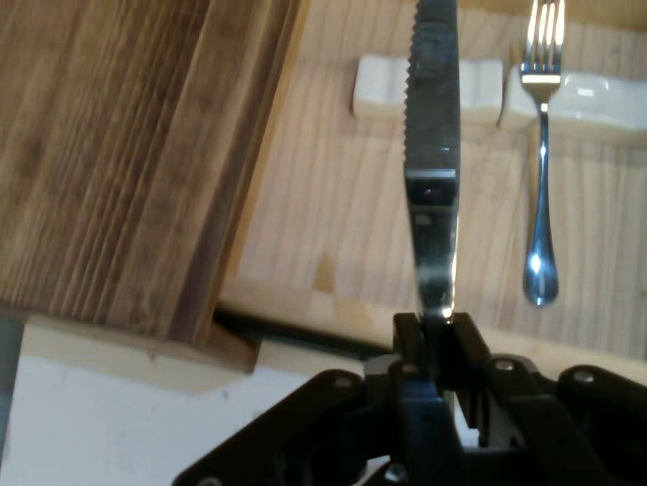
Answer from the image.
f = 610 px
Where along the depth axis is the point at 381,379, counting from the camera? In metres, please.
0.142 meters
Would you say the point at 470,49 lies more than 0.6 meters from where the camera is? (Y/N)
N
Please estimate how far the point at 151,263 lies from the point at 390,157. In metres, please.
0.201 meters
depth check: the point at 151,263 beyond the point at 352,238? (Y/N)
N
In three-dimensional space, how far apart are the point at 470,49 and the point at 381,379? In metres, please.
0.381 meters
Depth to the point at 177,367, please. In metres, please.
0.444 meters
